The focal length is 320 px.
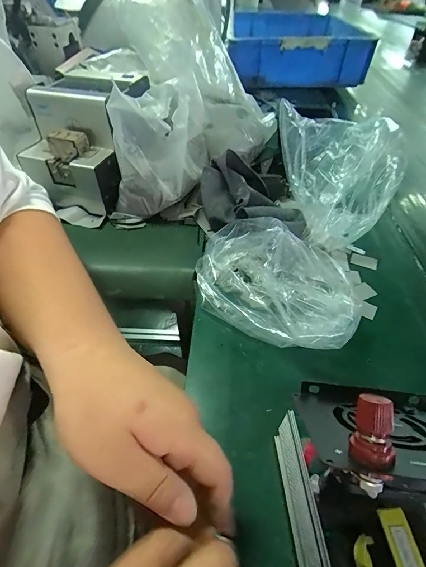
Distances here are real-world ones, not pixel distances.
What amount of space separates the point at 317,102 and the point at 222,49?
17.18 inches

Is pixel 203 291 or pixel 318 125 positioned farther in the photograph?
pixel 318 125

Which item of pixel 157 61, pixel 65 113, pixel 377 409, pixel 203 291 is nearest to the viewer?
pixel 377 409

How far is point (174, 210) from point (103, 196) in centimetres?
10.1

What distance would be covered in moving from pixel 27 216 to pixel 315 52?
39.86 inches

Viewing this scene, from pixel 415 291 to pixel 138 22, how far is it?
22.74 inches

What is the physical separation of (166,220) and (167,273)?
0.098 m

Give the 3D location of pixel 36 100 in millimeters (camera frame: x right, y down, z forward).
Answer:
(-245, -255, 441)

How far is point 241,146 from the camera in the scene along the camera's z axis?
1.790ft

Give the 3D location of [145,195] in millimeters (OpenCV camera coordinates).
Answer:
(-93, -122, 436)

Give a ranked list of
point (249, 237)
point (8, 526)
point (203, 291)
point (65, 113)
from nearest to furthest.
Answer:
point (8, 526)
point (203, 291)
point (249, 237)
point (65, 113)

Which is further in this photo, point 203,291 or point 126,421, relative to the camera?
point 203,291

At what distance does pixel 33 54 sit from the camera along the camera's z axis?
58.9 centimetres

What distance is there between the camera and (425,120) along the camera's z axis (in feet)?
2.753

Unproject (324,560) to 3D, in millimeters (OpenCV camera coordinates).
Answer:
(58, 145, 166)

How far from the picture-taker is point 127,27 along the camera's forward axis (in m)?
0.518

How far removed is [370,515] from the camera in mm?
212

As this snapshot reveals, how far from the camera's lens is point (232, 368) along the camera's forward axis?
0.314m

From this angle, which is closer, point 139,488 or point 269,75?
point 139,488

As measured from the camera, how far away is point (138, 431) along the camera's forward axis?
0.173m

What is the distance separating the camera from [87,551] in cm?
23.9

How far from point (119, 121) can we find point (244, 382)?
1.111ft

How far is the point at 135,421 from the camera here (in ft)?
0.569
